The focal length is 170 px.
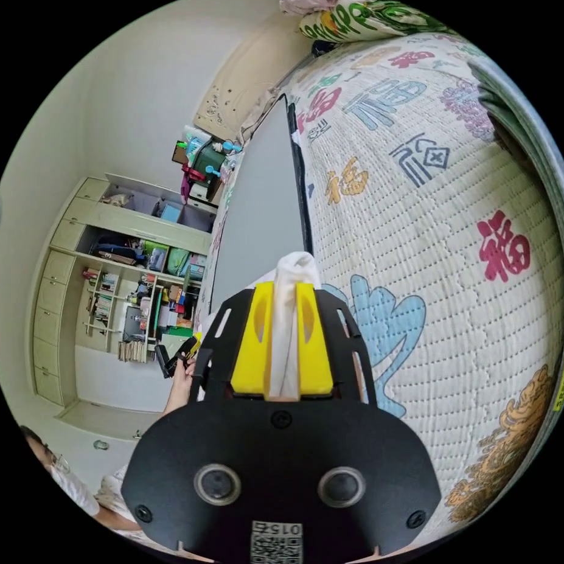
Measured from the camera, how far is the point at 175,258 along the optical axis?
342.6 centimetres

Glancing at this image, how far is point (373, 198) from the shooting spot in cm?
23.5

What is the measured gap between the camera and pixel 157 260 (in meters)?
3.162

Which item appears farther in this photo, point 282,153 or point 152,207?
point 152,207

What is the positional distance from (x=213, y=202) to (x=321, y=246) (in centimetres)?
328.7

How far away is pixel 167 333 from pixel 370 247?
4.040 metres

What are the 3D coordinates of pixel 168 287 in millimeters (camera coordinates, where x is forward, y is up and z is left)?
(3412, -98, 2549)

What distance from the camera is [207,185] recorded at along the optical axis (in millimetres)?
2753

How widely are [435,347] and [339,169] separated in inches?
13.97

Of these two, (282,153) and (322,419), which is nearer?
(322,419)

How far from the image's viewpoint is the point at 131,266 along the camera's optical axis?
2730 mm

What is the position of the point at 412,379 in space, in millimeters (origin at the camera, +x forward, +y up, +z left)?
(142, -109, -148)

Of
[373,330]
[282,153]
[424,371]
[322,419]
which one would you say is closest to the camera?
[322,419]

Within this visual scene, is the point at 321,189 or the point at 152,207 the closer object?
the point at 321,189

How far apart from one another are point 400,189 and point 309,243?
18.2 cm

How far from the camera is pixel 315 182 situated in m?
0.368

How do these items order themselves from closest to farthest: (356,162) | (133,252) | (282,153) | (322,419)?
(322,419) → (356,162) → (282,153) → (133,252)

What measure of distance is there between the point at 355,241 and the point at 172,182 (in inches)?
167.91

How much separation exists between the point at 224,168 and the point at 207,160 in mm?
599

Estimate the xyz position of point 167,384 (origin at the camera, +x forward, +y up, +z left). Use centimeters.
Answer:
(298.6, -227.6, 261.5)

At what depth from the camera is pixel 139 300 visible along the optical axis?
117.91 inches

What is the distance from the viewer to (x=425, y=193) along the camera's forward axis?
0.165 m

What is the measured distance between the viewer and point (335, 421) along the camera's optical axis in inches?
1.64
